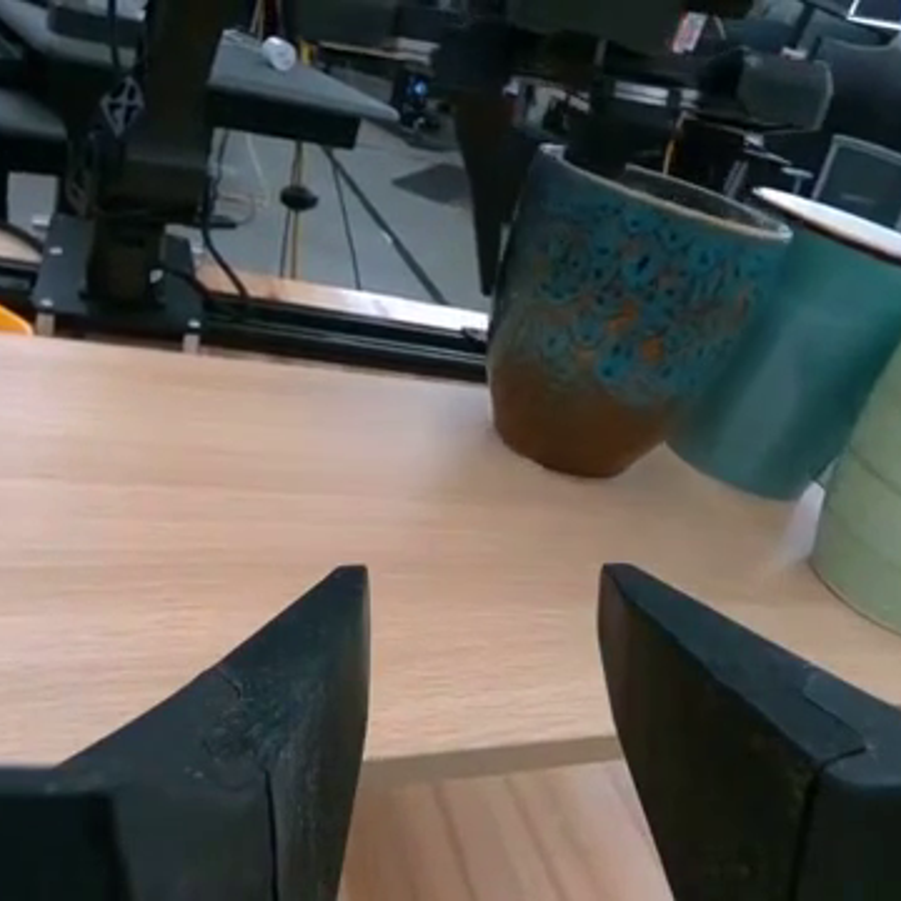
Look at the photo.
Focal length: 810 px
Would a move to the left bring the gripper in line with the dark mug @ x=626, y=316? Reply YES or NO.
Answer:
NO
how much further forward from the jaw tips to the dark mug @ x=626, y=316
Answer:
The dark mug @ x=626, y=316 is 19.1 cm ahead.
